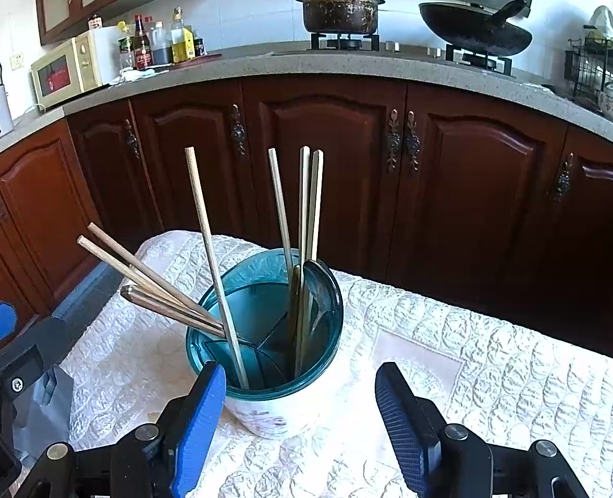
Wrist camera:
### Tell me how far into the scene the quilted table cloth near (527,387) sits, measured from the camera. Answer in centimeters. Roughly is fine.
26

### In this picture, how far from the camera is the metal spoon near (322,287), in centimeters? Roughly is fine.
23

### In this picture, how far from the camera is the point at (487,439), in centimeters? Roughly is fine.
24

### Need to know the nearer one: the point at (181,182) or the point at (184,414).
point at (184,414)

